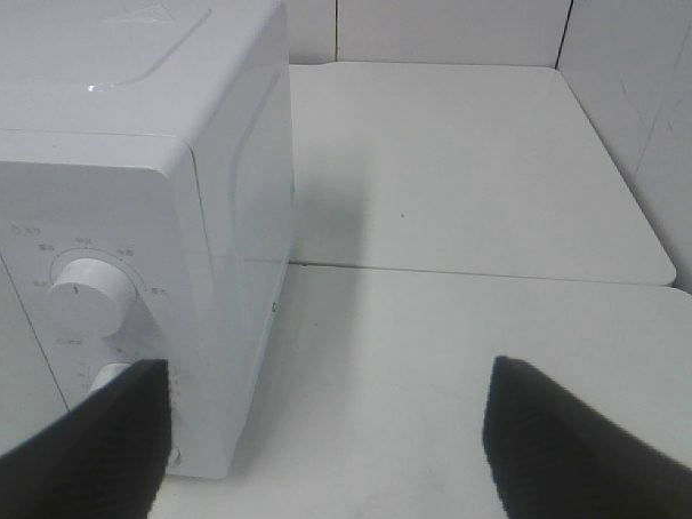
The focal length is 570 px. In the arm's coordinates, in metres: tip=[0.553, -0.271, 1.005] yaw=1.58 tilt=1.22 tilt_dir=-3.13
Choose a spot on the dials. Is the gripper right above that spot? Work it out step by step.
Dials: pixel (93, 295)
Going straight down, the gripper lands: below the picture
Gap right in the picture: about -0.106 m
Gap up in the picture: about 0.118 m
Picture right, in the arm's axes = (cos(yaw), sin(yaw)) = (cos(1.58), sin(1.58)) = (-0.009, 1.000)
Picture up, in the arm's axes = (-sin(yaw), cos(yaw)) = (-1.000, -0.009)
Move = gap right * picture right + gap up * picture up = -0.106 * (-0.009, 1.000) + 0.118 * (-1.000, -0.009) = (-0.117, -0.107) m
Goal = tip + move = (0.553, -0.271) + (-0.117, -0.107) = (0.436, -0.378) m
Distance to move = sqrt((-0.117)^2 + (-0.107)^2) = 0.159 m
Lined up (within 0.02 m)? 0.159 >= 0.02, so no
